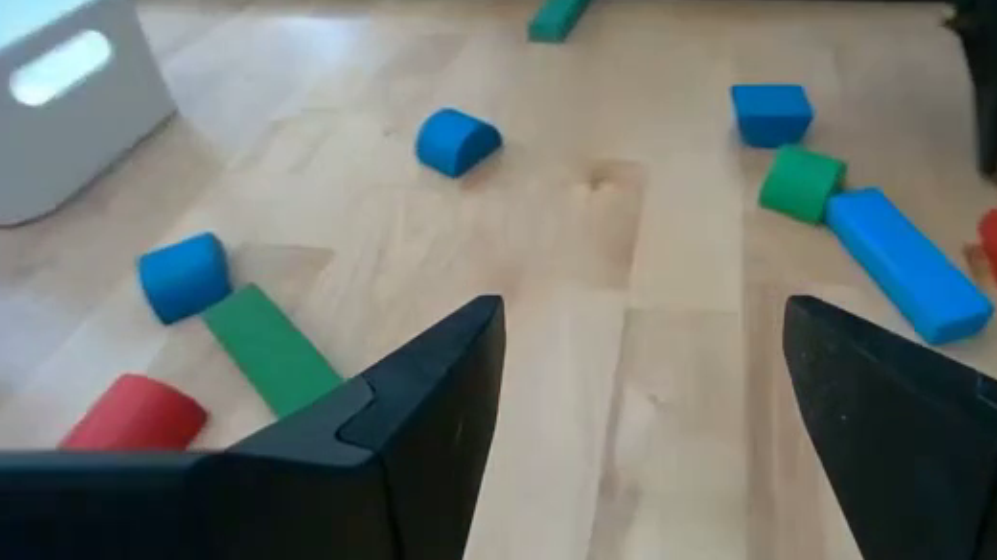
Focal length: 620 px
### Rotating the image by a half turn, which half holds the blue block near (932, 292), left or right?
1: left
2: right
1

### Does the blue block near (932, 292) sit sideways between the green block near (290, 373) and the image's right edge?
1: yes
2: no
1

